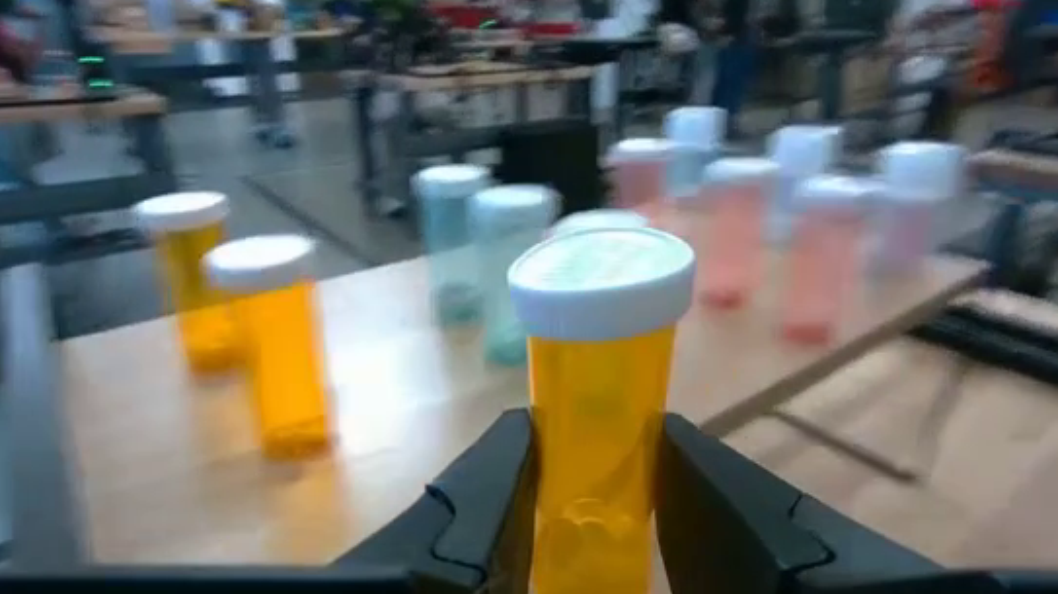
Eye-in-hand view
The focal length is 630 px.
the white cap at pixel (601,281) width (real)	25 millimetres.
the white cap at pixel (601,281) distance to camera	84 millimetres.
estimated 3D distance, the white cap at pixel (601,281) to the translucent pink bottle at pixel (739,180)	197 millimetres.
